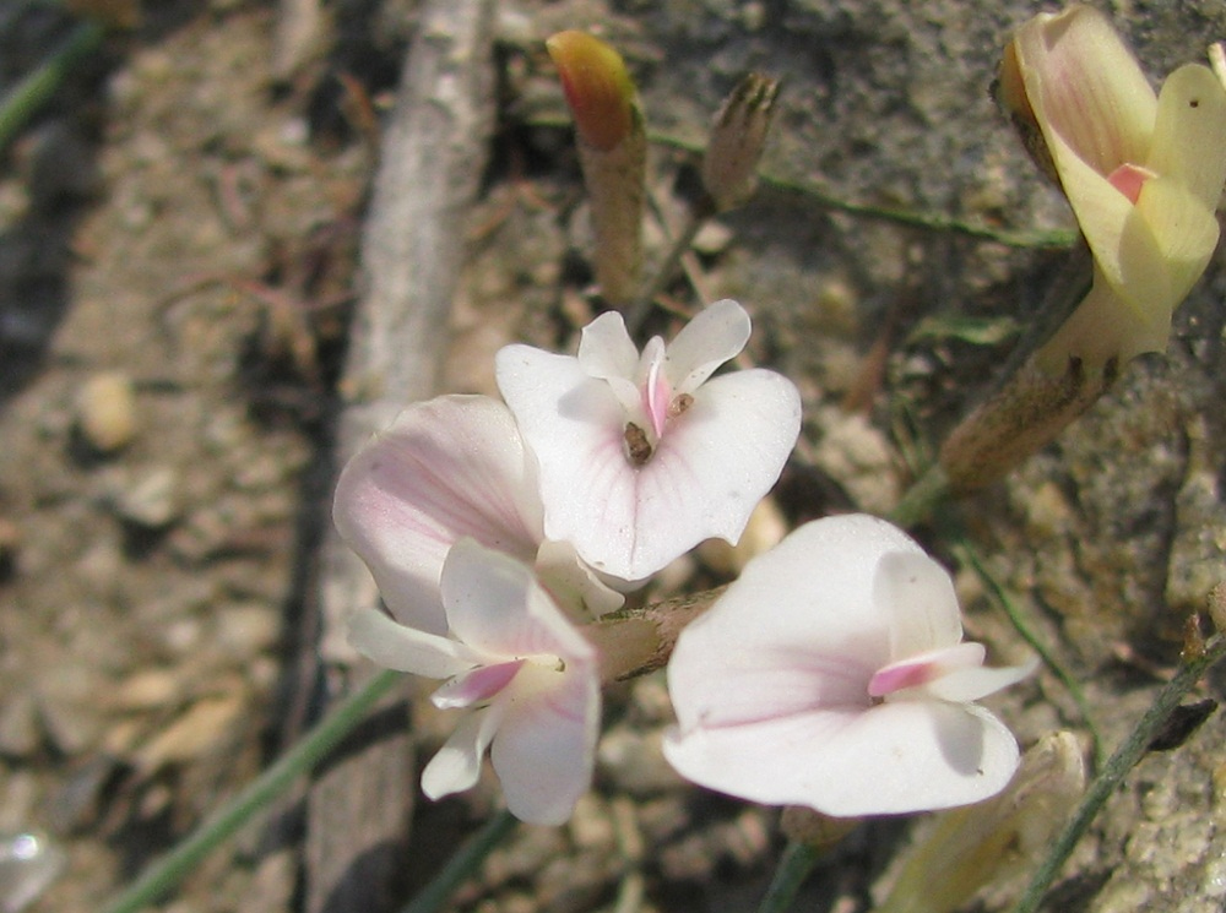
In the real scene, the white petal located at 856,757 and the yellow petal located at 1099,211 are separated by three centimetres, point to point.
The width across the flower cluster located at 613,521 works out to four centimetres.
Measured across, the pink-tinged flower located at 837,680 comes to two centimetres.
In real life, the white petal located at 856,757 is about two centimetres long.
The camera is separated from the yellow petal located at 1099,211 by ten centimetres.
